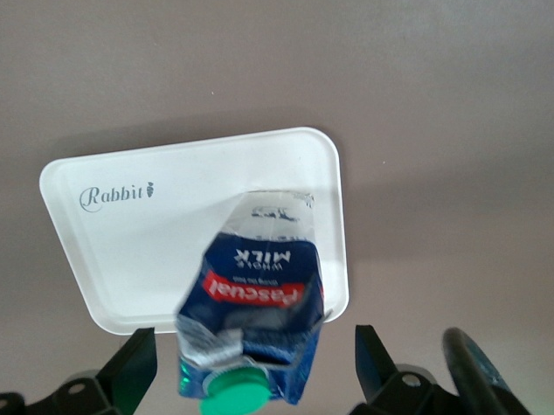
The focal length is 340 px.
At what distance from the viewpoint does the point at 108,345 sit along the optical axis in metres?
0.42

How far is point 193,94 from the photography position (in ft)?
1.01

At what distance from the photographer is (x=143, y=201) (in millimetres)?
345

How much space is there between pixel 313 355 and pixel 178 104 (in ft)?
0.81

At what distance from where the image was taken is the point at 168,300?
0.39 meters

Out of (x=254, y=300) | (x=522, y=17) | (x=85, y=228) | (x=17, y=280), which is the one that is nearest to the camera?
(x=254, y=300)

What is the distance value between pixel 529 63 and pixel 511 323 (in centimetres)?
27.5

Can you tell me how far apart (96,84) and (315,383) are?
419 mm

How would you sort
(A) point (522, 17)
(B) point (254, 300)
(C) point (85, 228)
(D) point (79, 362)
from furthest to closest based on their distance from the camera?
(D) point (79, 362)
(C) point (85, 228)
(A) point (522, 17)
(B) point (254, 300)

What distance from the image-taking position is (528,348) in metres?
0.39

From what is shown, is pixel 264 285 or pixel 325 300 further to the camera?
pixel 325 300

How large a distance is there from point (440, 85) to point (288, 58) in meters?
0.14

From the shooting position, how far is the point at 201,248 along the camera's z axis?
36.1 centimetres

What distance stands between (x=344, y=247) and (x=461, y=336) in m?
0.23

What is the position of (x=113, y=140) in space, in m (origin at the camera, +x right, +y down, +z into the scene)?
(-0.160, -0.066, 0.329)

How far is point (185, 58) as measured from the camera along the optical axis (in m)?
0.30

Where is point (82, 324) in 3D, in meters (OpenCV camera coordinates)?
(-0.239, 0.144, 0.413)

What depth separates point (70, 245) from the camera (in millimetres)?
365

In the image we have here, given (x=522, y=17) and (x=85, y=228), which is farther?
(x=85, y=228)

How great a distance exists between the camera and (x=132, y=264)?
0.37 meters

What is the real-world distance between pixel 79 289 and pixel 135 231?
0.11 m

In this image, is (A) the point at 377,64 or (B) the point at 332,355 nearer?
(A) the point at 377,64

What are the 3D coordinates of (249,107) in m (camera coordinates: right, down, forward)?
(-0.025, -0.092, 0.311)
